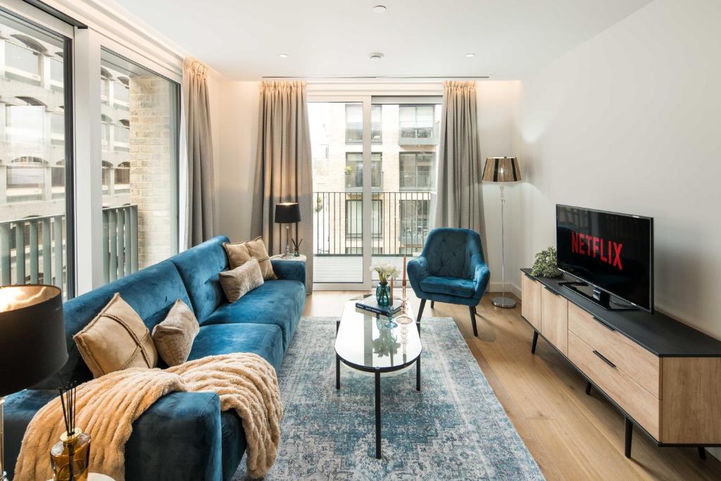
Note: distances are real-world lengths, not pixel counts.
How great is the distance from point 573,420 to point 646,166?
1.70 m

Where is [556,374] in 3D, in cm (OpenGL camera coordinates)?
(146, -100, -311)

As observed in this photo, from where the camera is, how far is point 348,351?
2473 millimetres

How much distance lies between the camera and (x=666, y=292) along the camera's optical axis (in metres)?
2.59

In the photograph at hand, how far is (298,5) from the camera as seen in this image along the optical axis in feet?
9.39

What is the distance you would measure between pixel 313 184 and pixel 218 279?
2.44m

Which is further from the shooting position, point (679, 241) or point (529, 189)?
point (529, 189)

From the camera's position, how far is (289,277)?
160 inches

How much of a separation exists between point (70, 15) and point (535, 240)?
451 centimetres

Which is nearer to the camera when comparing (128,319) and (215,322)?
(128,319)

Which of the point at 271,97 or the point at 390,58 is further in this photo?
the point at 271,97

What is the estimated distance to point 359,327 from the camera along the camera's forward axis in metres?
2.87

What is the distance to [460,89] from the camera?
16.6ft

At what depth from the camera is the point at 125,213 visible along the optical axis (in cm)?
362

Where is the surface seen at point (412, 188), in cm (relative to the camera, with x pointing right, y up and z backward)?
(70, 69, -555)

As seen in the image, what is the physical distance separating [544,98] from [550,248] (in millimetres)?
1713

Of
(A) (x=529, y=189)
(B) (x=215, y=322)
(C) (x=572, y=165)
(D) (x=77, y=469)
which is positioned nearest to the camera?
(D) (x=77, y=469)

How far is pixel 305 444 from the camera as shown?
2211 millimetres

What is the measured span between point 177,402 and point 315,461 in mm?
874

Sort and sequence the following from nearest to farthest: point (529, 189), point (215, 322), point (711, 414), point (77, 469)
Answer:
point (77, 469)
point (711, 414)
point (215, 322)
point (529, 189)

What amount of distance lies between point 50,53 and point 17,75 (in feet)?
1.16

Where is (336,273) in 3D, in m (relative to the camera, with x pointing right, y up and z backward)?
(-0.33, -0.45, -5.68)

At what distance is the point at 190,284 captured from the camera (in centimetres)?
289
